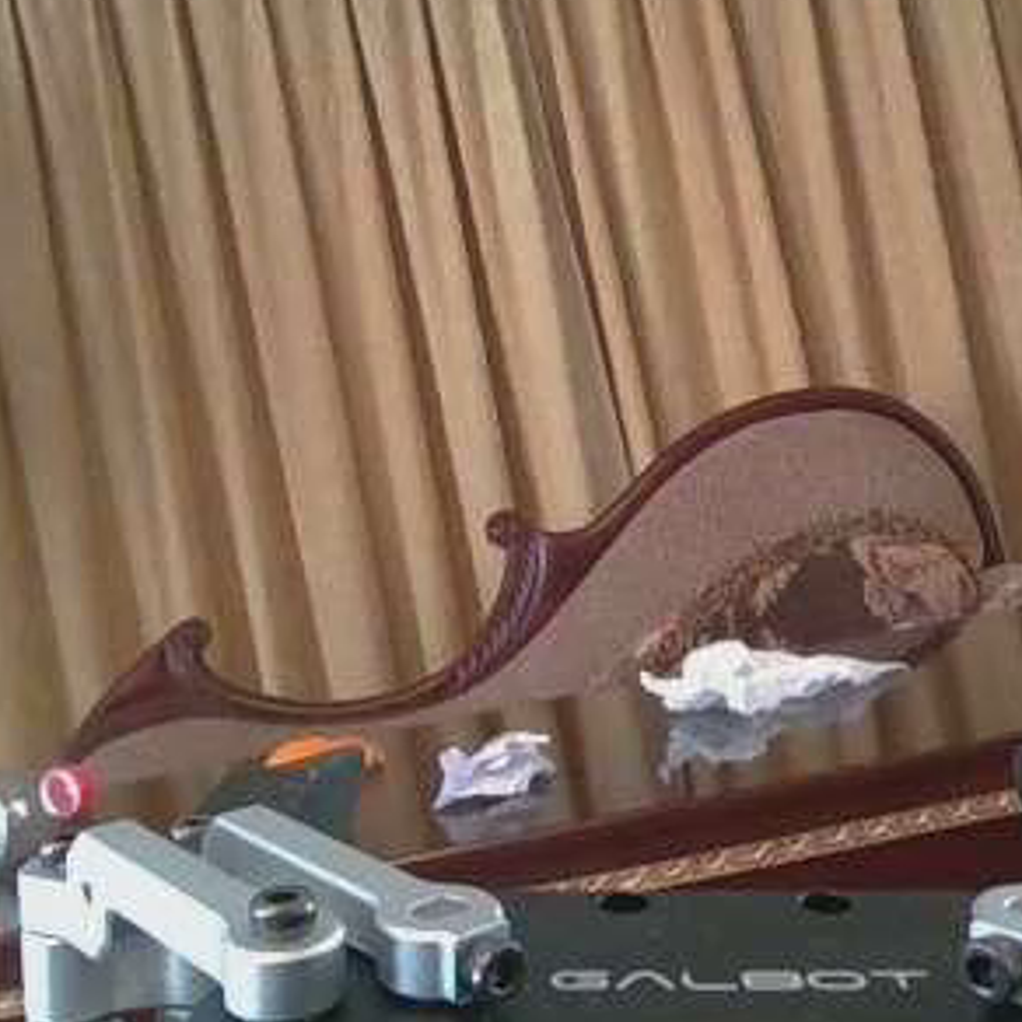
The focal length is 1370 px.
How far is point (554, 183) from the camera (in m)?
2.884
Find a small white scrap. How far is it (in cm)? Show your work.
Location: (505, 764)
Edge pixels: (444, 779), (550, 756)
Size in the image = √((550 − 444)² + (779 − 756)²) = 108 px
Actual size ≈ 6.5 cm
Distance = focal length × actual size / size in the image = 1370 × 6.5 / 108 = 82.5 cm
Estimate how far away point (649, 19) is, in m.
2.938
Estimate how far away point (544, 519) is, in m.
2.807
